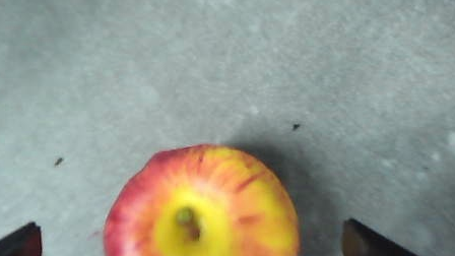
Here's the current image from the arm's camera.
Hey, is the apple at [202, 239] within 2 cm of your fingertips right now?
no

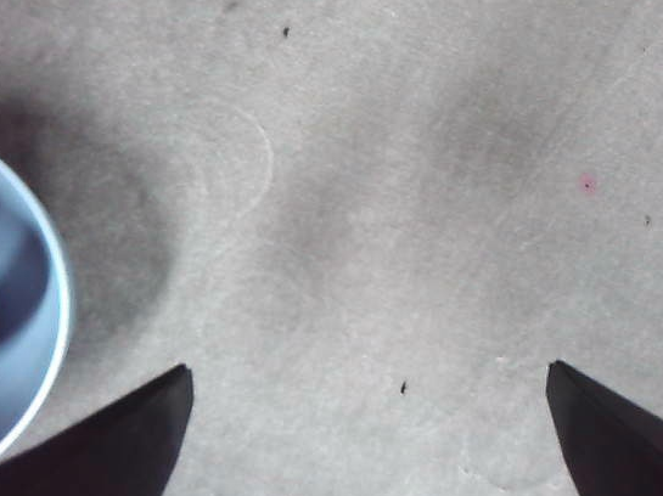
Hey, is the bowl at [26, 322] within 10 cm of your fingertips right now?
no

